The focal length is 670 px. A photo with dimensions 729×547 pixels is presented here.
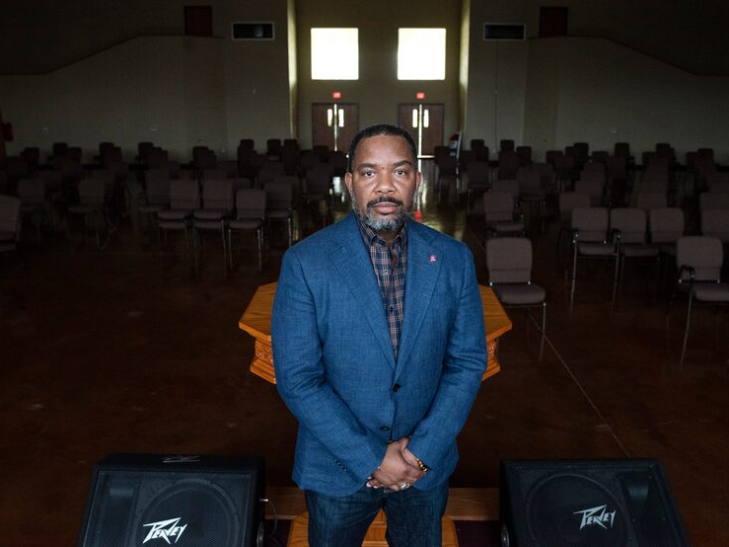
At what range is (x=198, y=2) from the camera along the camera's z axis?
18.9 meters

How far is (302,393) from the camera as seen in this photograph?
2.04m

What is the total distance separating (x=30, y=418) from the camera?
451 centimetres

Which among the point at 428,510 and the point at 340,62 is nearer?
the point at 428,510

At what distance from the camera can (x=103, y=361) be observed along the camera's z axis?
17.8 feet

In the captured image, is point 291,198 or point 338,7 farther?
point 338,7

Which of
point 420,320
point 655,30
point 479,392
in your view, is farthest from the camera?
point 655,30

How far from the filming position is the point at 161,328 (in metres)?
6.20

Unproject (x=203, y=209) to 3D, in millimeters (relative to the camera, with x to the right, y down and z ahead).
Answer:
(-2220, -879, 9350)

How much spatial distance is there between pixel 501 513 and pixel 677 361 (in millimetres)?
3344

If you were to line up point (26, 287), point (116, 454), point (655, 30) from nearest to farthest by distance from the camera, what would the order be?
point (116, 454) < point (26, 287) < point (655, 30)

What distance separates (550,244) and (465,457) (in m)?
6.25

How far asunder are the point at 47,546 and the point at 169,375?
2.02 metres

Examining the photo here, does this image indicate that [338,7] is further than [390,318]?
Yes

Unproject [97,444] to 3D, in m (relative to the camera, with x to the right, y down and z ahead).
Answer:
(-1.64, 1.05, 4.18)

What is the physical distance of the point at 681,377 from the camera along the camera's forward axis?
514cm

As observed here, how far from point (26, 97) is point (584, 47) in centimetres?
1450

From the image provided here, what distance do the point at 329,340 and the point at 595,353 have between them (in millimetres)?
4163

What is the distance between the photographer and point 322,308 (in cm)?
202

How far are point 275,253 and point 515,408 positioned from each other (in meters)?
5.09

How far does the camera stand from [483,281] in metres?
7.65

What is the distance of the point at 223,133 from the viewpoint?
19033mm

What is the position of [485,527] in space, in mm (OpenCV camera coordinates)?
(581, 1217, 3212)
